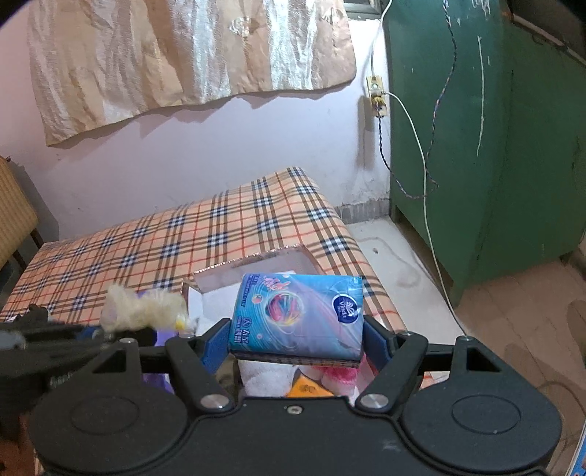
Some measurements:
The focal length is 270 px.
Q: Which is the closer of the two, the surface at (362, 205) or the surface at (294, 44)? Format: JSON
A: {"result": "surface at (294, 44)"}
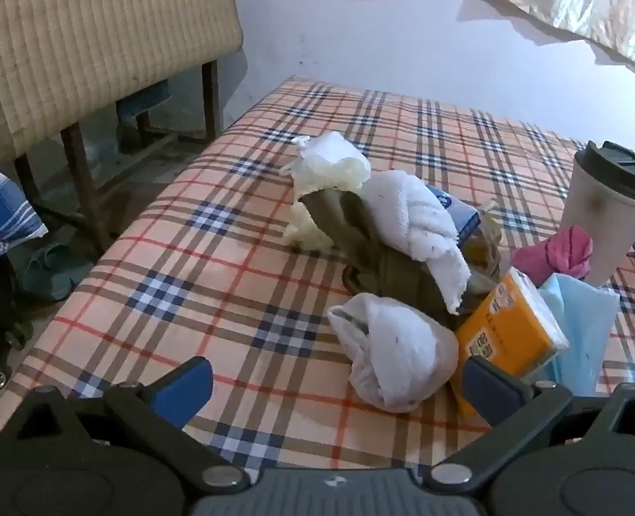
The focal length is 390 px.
Q: Which is the closer of the two, the surface at (209, 201) or the surface at (344, 374)? Format: JSON
A: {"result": "surface at (344, 374)"}
